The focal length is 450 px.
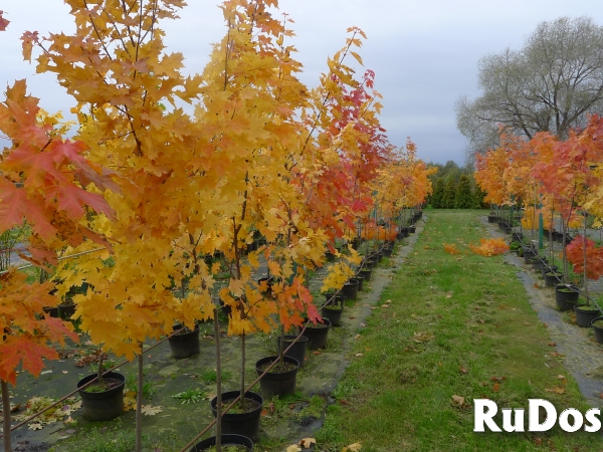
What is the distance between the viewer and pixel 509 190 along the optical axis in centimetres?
1669

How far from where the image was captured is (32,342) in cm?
177

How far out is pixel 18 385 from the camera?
201 inches

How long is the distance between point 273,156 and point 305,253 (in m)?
1.23

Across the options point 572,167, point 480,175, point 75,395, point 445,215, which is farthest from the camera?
point 445,215

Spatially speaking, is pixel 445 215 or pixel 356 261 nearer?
pixel 356 261

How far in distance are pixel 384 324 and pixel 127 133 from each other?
5.85 m

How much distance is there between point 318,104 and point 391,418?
333 centimetres

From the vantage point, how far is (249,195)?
345cm

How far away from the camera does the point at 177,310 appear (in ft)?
9.03

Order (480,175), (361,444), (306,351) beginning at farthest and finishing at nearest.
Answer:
(480,175) > (306,351) > (361,444)

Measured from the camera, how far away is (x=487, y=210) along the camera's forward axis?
3311 centimetres

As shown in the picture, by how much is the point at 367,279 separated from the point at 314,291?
1.76m

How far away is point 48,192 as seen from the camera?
1.62 metres

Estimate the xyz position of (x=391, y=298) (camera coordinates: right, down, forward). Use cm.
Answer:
(176, 144, 903)

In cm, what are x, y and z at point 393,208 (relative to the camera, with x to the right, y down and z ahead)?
(313, -60, 1565)

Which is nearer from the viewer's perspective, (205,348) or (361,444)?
(361,444)

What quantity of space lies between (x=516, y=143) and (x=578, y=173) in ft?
37.3

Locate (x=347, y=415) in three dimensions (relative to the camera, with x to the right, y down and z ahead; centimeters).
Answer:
(44, 186, 447)

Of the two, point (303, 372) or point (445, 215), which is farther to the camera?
point (445, 215)

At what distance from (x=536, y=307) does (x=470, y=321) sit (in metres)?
1.94

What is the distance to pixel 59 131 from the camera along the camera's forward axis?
4.71m

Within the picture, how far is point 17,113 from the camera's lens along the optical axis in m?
1.69
